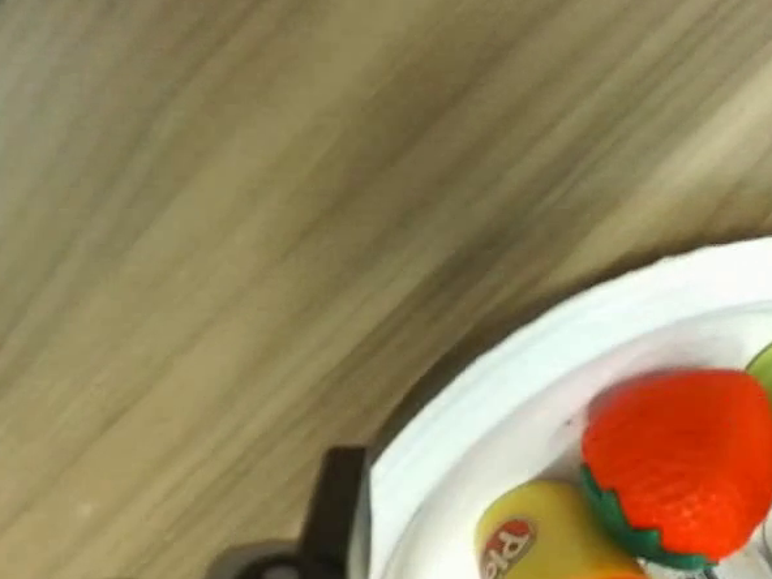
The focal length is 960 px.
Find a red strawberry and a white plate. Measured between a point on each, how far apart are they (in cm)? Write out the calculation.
Red strawberry: at (686, 450), depth ≈ 22.2 cm
White plate: at (745, 269), depth ≈ 21.3 cm
Gap in the image plane ≈ 4.3 cm
Depth gap = 22.2 - 21.3 = 0.9 cm
Straight-line distance = √(gap in the image plane² + depth gap²) = √(4.3² + 0.9²) = 4.4 cm
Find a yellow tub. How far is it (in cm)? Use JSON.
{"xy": [543, 554], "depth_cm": 22.6}
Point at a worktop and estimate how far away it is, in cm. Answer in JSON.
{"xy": [106, 305], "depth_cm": 20.3}
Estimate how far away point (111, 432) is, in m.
0.219
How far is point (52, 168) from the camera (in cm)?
18.5
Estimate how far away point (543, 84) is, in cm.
19.9
